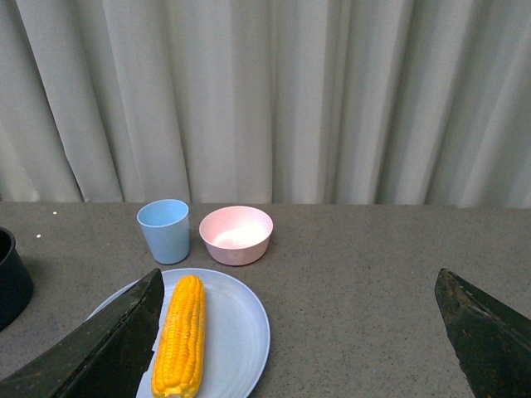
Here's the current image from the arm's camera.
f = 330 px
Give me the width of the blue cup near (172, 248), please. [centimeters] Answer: From the image, the width of the blue cup near (172, 248) is estimated at 6.7 centimetres.
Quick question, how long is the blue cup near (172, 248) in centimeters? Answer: Physically, the blue cup near (172, 248) is about 10.3 centimetres in length.
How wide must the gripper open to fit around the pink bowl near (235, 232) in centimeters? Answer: The real-world width of the pink bowl near (235, 232) is close to 11.3 centimetres.
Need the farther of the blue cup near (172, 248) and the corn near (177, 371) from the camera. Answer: Between the corn near (177, 371) and the blue cup near (172, 248), the one that lies farther from the camera is the blue cup.
